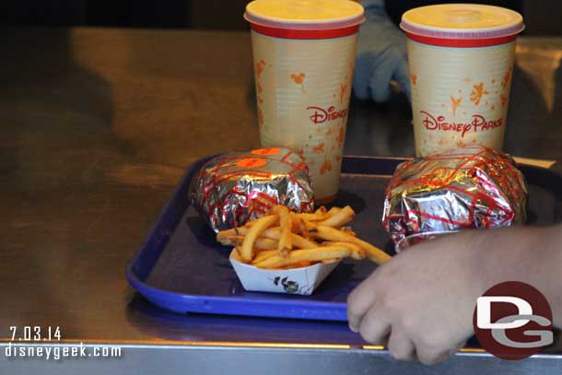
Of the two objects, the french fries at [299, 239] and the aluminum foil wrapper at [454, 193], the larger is the french fries.
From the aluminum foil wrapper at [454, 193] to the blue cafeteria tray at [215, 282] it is 20.8 centimetres.
